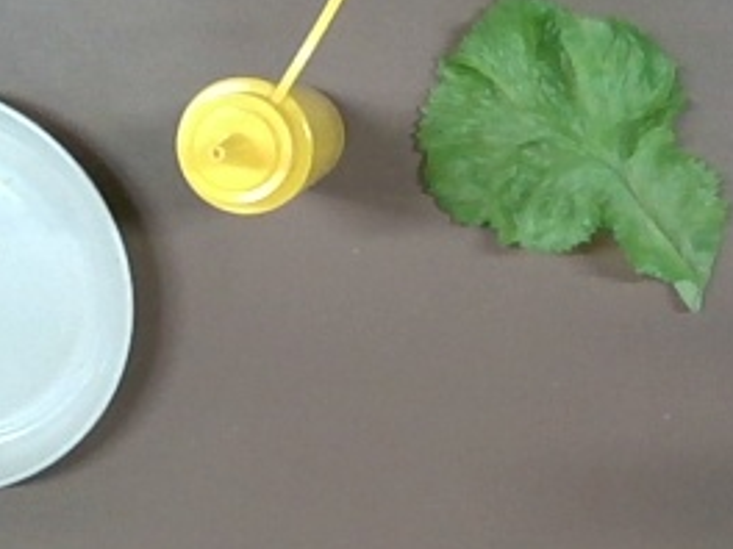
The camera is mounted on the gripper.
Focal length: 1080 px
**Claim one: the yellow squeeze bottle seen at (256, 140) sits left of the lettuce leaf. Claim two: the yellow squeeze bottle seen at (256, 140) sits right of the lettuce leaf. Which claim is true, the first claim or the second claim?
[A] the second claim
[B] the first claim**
B

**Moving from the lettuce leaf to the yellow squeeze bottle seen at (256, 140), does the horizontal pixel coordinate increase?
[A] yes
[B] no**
B

